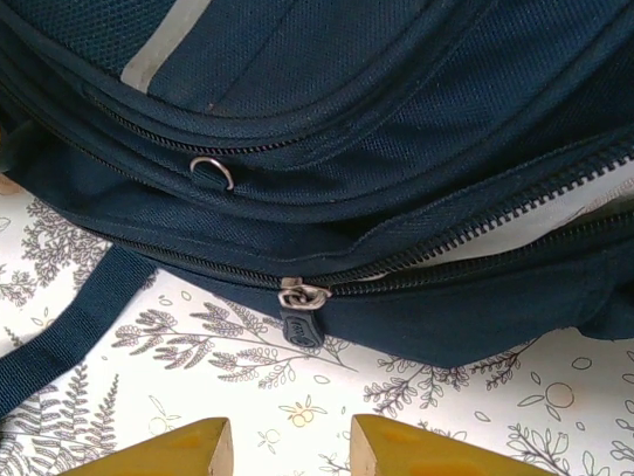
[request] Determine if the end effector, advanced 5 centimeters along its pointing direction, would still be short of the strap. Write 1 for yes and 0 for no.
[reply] 1
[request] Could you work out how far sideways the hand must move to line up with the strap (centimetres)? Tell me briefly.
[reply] Roughly 13.3 centimeters left.
